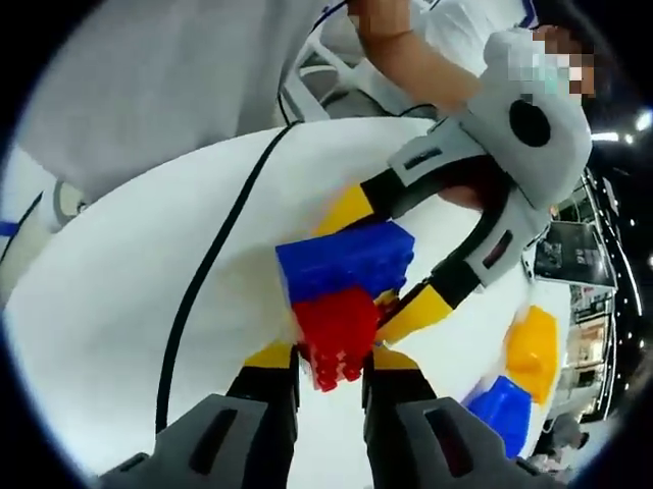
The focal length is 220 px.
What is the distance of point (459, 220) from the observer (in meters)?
0.26

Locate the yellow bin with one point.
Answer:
(534, 351)

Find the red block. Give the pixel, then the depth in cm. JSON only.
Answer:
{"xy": [335, 329], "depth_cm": 8.1}

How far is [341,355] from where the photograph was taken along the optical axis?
0.273ft

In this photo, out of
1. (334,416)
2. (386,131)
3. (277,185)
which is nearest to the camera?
(334,416)

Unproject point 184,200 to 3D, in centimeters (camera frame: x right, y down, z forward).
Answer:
(-12.2, -3.8, 14.6)

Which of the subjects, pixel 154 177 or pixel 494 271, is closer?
pixel 494 271

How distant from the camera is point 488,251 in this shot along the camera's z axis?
0.304ft

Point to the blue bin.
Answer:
(500, 408)

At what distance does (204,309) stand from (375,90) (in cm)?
62.3

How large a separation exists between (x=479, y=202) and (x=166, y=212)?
9.24 inches

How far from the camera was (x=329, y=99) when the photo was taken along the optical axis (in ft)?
1.60

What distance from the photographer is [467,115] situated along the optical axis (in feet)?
0.29

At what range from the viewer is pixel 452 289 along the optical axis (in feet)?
0.32

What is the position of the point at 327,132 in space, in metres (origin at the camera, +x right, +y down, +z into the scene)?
(-0.005, -0.131, 0.224)

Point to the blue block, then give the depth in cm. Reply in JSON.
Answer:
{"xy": [347, 261], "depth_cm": 8.8}

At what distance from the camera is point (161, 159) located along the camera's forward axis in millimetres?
147

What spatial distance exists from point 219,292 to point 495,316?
34.5cm

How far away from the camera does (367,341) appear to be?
87 mm

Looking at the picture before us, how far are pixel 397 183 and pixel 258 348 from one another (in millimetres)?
142

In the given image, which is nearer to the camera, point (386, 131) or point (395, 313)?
point (395, 313)
